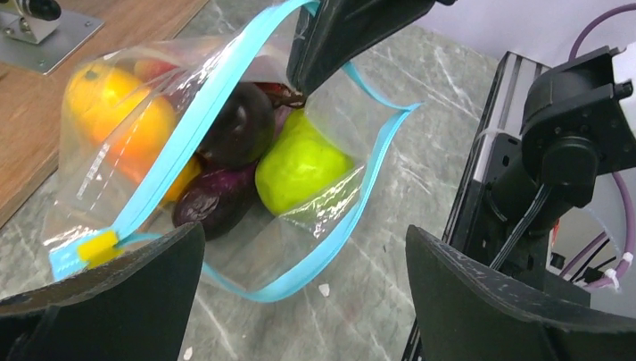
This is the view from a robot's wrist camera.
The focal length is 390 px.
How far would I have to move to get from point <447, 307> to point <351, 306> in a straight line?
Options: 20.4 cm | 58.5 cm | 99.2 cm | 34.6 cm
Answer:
20.4 cm
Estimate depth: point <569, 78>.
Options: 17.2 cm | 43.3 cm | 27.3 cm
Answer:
27.3 cm
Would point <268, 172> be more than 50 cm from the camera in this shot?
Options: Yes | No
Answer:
No
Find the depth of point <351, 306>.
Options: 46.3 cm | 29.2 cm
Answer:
29.2 cm
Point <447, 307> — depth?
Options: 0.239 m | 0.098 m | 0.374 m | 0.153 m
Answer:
0.098 m
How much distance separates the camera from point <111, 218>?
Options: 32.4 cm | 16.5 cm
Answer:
16.5 cm
